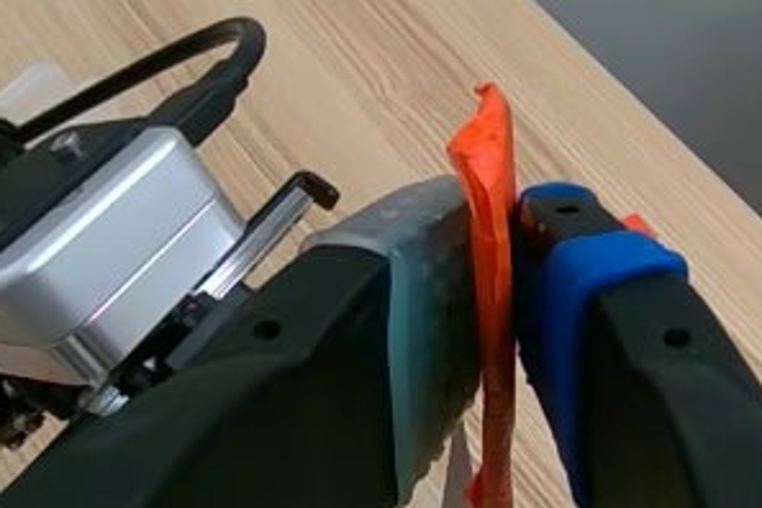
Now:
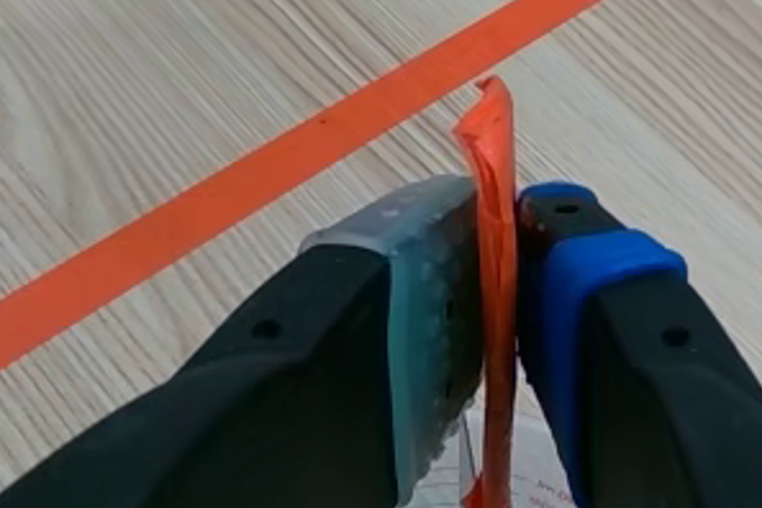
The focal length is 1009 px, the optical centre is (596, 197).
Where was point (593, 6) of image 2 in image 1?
hidden
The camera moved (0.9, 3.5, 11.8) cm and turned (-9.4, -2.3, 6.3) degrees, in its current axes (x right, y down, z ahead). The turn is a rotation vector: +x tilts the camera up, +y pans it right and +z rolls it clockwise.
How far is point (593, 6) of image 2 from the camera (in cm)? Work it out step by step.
Match in image 1: hidden, so can't triangulate
Estimated depth: about 38.9 cm
